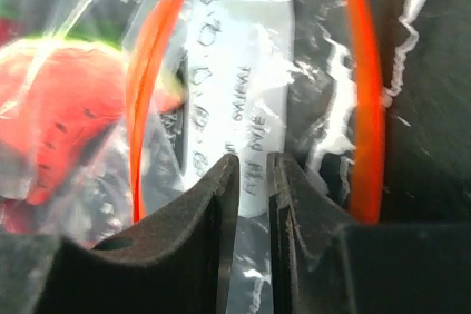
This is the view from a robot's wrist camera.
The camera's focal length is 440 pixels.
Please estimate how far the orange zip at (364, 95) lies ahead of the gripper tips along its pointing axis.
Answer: 0.2in
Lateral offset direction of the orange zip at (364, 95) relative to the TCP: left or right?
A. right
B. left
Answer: A.
